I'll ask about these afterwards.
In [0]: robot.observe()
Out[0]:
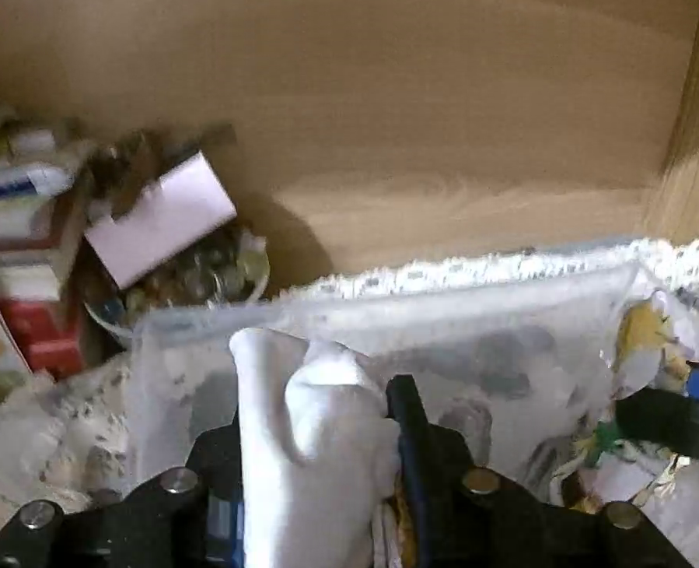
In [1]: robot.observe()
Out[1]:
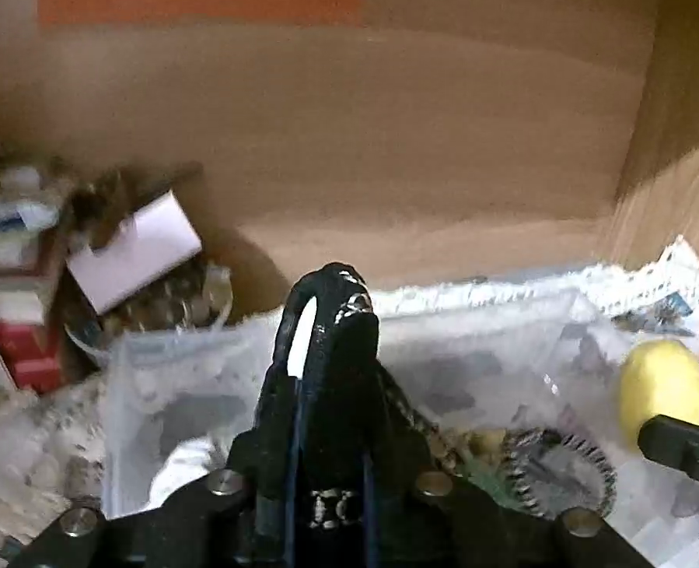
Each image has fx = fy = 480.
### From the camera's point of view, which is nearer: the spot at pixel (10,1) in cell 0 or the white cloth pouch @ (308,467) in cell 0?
The white cloth pouch @ (308,467) in cell 0

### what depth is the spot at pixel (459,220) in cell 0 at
37.7 centimetres

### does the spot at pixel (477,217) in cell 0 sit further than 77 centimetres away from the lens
No

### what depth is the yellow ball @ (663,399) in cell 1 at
14.5 centimetres

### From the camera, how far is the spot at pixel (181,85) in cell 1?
26.6 centimetres

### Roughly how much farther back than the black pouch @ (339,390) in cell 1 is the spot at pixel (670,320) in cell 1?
27.7 centimetres

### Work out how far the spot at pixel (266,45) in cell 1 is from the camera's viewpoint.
27.2 centimetres

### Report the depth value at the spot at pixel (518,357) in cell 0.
27.5 centimetres

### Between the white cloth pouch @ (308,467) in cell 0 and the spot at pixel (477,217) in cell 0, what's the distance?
33.0 centimetres

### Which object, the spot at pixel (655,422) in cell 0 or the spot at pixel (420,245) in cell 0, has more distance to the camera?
The spot at pixel (420,245) in cell 0

